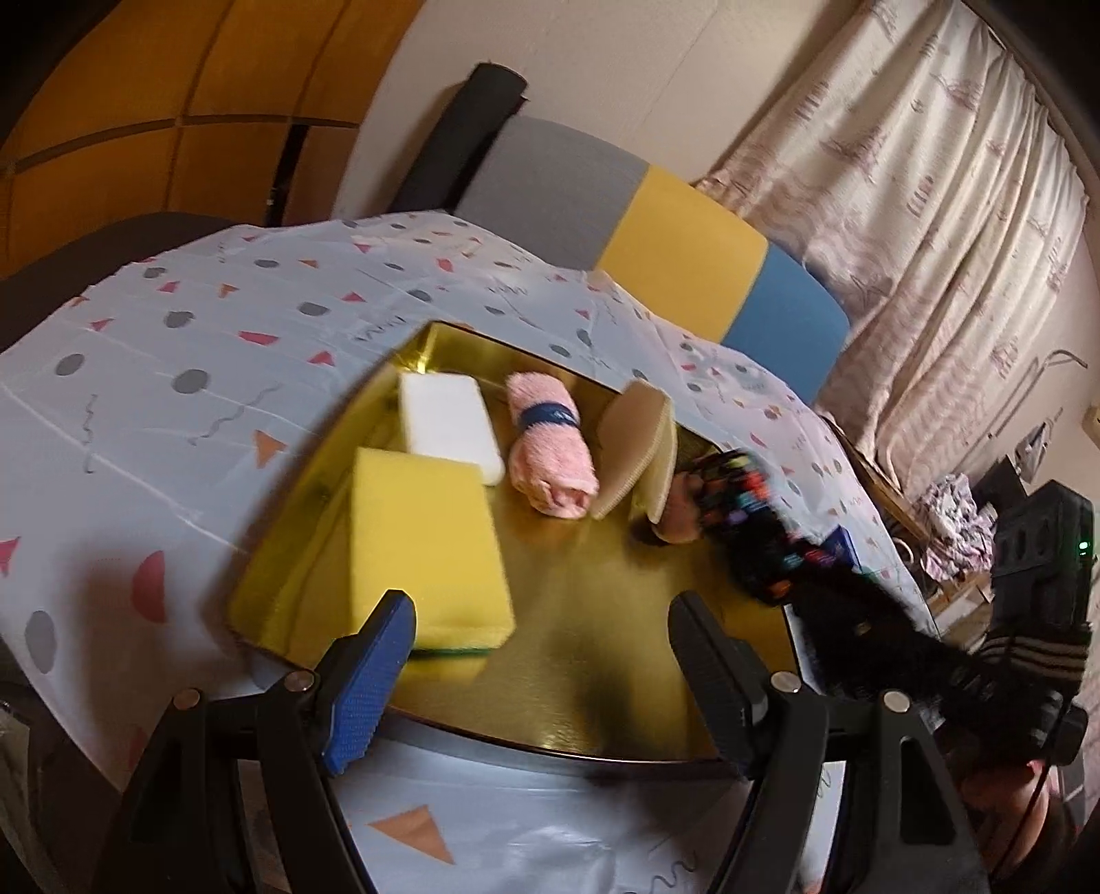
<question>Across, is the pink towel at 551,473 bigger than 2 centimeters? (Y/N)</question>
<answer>Y</answer>
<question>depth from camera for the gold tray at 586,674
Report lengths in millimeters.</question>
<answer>204 millimeters</answer>
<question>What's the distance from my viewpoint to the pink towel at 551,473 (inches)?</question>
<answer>9.8 inches</answer>
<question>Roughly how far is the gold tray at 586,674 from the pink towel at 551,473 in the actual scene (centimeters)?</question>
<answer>11.6 centimeters</answer>
